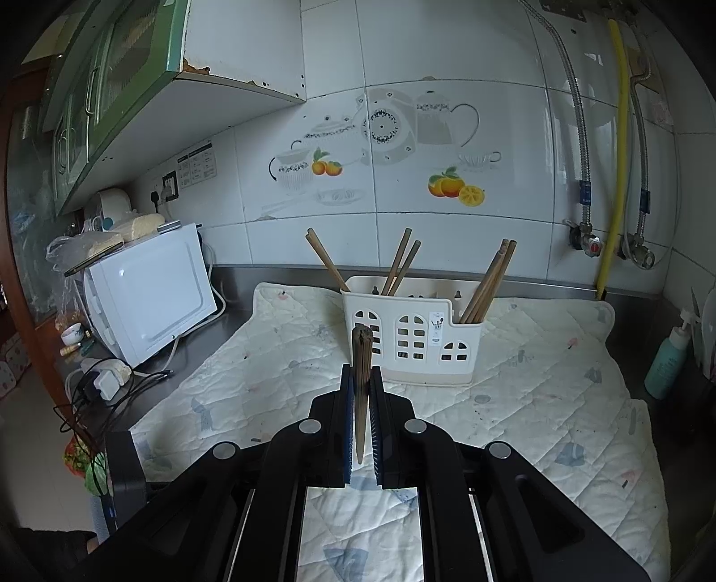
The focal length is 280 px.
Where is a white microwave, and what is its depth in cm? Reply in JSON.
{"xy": [145, 293], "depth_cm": 46.5}
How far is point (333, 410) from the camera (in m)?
0.088
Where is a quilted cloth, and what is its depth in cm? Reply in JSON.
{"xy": [548, 391], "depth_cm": 32.8}
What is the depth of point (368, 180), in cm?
47.3
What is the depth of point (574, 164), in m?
0.316
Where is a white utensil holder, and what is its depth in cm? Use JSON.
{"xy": [416, 348], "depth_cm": 36.8}
